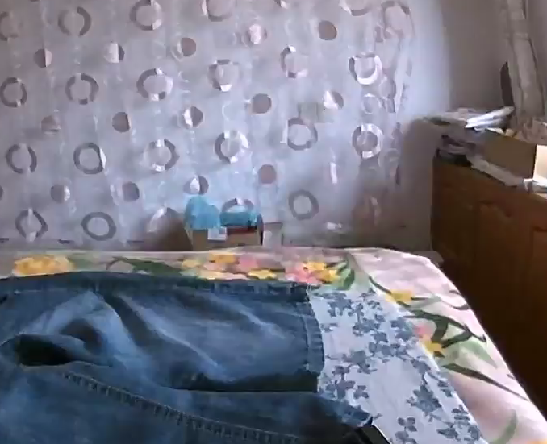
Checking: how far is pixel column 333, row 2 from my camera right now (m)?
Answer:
1.48
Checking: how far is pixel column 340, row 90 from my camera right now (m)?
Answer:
1.55
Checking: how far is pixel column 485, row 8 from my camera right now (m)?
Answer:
1.61
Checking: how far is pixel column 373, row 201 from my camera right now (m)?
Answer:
1.65
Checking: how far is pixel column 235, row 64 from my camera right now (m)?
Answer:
1.44
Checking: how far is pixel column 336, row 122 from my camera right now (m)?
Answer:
1.56
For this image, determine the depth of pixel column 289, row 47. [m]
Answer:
1.47
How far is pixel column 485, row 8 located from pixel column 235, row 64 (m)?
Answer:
0.95
